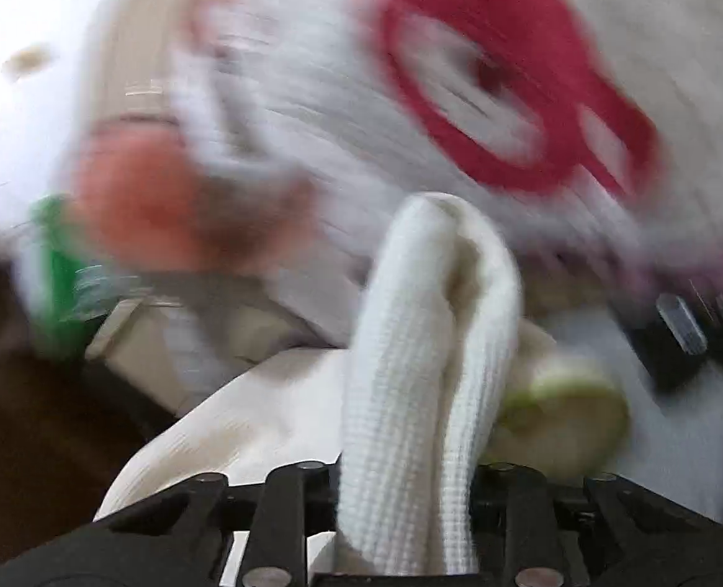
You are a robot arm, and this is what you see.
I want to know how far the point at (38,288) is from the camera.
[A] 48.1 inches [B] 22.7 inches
B

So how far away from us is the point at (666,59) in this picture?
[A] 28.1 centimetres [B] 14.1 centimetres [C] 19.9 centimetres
C

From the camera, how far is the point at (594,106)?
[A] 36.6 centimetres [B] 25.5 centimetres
B

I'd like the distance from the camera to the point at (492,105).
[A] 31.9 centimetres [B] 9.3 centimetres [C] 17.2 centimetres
A

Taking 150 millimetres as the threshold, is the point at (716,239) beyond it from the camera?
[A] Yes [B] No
A

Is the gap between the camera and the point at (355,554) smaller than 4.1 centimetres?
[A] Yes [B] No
B

